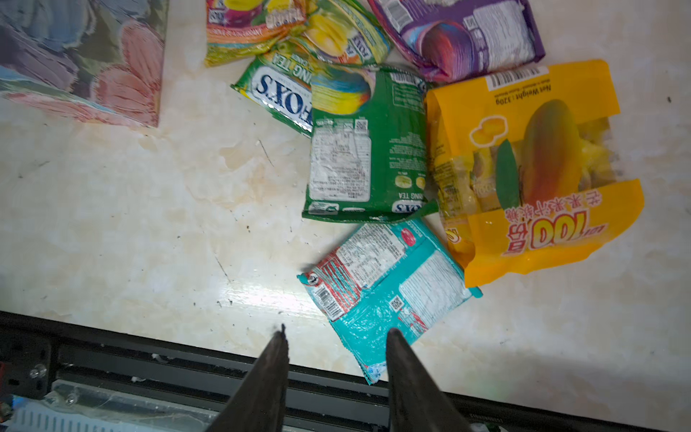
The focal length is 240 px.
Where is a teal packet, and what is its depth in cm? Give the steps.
Position in the image: (389, 281)
Edges: (335, 330), (441, 244)
Size in the image = sqrt((441 - 335)**2 + (330 - 244)**2) = 136 px
Actual size ~ 13.6 cm
Distance from the camera = focal length * actual size / size in the image = 240 * 13.6 / 136 = 24.0 cm
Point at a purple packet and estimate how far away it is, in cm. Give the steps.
Position in the image: (461, 39)
Edges: (393, 41), (541, 41)
Size in the image = 541 - 393 = 148 px
Actual size ~ 14.4 cm
Distance from the camera = focal length * actual size / size in the image = 240 * 14.4 / 148 = 23.4 cm
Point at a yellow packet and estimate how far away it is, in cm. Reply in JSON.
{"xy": [536, 198], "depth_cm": 19.8}
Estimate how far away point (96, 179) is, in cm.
30.5
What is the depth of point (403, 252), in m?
0.24
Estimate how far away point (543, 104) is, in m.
0.20
